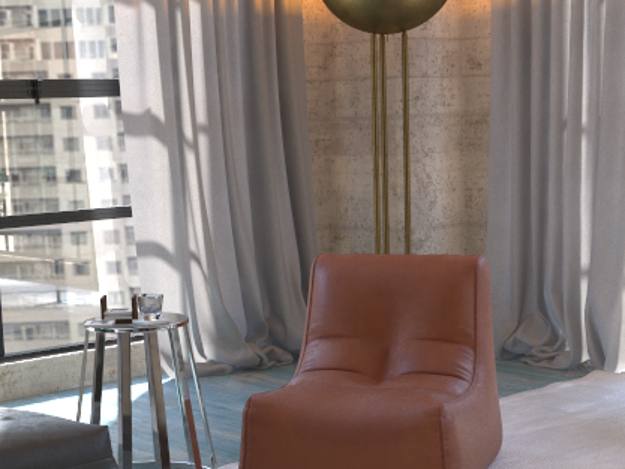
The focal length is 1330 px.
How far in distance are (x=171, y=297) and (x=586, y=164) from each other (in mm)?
2122

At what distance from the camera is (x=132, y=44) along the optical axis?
20.9 ft

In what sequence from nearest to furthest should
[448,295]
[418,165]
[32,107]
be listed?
[448,295], [32,107], [418,165]

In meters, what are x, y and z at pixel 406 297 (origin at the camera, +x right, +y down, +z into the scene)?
(0.34, 0.23, 4.83)

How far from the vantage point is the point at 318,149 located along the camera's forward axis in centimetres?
738

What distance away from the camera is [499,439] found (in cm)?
483

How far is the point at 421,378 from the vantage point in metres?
4.60

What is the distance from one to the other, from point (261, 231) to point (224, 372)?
0.77 meters

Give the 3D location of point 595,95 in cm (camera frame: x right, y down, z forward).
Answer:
(135, -66, 641)

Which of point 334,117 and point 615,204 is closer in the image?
point 615,204

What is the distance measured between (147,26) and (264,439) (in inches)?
108

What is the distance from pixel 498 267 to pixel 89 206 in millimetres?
2128

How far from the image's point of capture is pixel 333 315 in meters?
4.90

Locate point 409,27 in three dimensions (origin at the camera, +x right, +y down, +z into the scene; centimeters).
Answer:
(46, -97, 637)

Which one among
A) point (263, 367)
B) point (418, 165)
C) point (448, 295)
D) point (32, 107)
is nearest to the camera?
point (448, 295)

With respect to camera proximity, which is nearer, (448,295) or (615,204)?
(448,295)

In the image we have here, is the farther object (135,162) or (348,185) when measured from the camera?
(348,185)

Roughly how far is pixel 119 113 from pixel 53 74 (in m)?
0.41

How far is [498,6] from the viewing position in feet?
22.7

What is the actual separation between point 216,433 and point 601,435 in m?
1.54

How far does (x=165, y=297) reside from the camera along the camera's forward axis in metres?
6.57

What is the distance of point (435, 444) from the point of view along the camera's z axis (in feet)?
13.8

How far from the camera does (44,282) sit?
6.35 m
